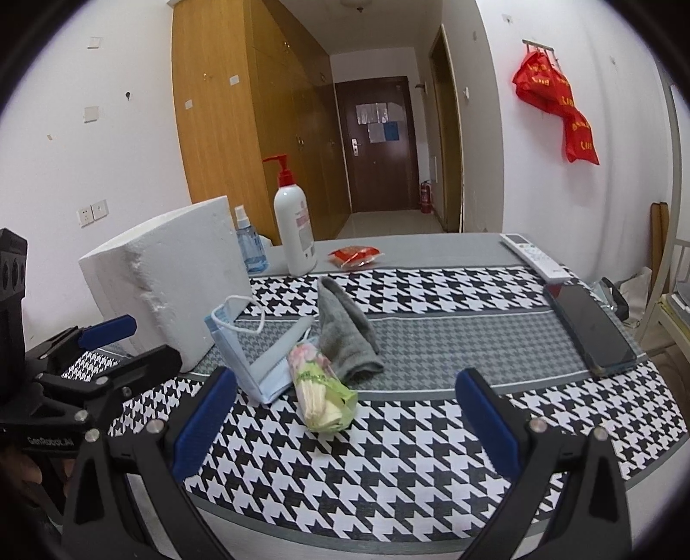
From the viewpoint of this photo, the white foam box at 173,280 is 0.233 meters away.
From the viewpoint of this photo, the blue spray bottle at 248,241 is 0.457 meters away.
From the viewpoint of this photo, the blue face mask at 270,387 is 0.221 meters away.
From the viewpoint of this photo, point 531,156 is 0.929 meters away.
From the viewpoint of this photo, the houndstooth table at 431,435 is 0.168 meters away.
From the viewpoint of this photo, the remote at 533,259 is 0.342 meters away.
